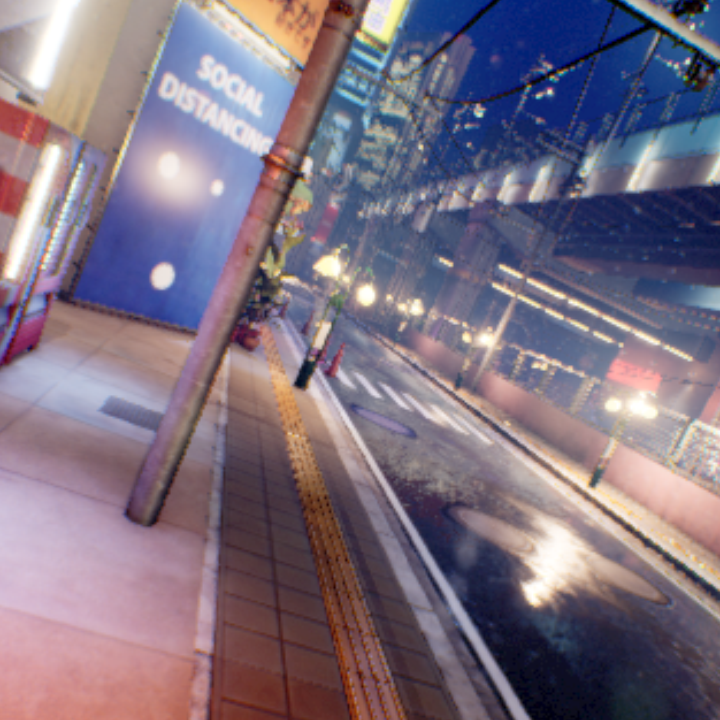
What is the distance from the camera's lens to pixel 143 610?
367cm

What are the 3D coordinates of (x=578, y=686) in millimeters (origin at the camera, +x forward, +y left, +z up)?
(5525, -1722, -2577)

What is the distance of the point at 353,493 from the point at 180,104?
256 inches

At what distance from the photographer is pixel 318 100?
4399 mm

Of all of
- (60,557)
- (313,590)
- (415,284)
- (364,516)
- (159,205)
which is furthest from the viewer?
(415,284)

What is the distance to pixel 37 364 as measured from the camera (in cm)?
718

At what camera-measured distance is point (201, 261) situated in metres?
12.2

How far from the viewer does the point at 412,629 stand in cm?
478

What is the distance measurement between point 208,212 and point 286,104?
7.24 ft

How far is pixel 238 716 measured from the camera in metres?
3.13

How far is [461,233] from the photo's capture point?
54.8 m

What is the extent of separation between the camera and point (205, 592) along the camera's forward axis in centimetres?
412

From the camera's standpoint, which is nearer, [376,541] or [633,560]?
[376,541]

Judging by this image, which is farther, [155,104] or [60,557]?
[155,104]

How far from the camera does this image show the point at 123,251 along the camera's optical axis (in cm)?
1103

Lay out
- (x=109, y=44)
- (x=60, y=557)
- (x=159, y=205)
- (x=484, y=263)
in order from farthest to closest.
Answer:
1. (x=484, y=263)
2. (x=159, y=205)
3. (x=109, y=44)
4. (x=60, y=557)

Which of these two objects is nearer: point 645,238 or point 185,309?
point 185,309

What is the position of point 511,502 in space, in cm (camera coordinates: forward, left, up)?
(1161, -246, -233)

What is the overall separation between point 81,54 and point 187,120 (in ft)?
5.22

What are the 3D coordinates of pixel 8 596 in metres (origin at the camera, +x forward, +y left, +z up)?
(3.32, 1.59, -1.09)

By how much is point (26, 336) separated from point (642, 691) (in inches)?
249

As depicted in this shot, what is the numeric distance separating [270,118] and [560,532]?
796 centimetres

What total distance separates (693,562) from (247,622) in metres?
10.5
